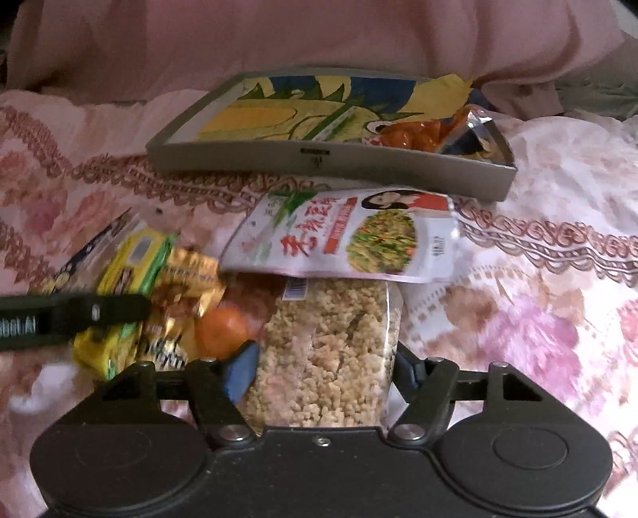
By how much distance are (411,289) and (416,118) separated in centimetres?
24.9

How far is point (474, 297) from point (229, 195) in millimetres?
210

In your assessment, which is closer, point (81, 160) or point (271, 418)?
point (271, 418)

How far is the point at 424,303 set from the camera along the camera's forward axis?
172mm

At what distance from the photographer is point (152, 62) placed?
18.38 inches

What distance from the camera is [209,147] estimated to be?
9.27 inches

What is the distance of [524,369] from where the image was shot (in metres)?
0.13

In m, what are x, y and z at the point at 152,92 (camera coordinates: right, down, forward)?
(-0.312, -0.336, 0.406)

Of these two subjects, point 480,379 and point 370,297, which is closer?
point 480,379

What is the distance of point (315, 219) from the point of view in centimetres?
18.5

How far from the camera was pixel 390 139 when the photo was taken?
234mm

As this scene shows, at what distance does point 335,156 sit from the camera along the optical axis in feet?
0.72

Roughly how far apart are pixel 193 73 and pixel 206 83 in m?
0.09

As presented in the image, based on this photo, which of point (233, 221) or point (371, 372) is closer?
point (371, 372)

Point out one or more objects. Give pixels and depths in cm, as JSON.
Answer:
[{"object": "white pouch", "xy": [351, 238], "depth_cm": 16.6}, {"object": "pink pillow", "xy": [319, 36], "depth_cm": 37.9}, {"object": "orange ball", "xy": [223, 330], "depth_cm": 15.4}, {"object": "tray", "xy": [319, 169], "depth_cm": 23.2}, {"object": "rice-cake bag", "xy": [327, 342], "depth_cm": 12.5}, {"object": "bedspread", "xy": [558, 255], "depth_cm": 18.1}]

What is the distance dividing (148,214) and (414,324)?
0.22m

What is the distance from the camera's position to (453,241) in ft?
0.52

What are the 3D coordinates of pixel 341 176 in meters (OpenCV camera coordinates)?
(0.015, -0.080, 0.233)
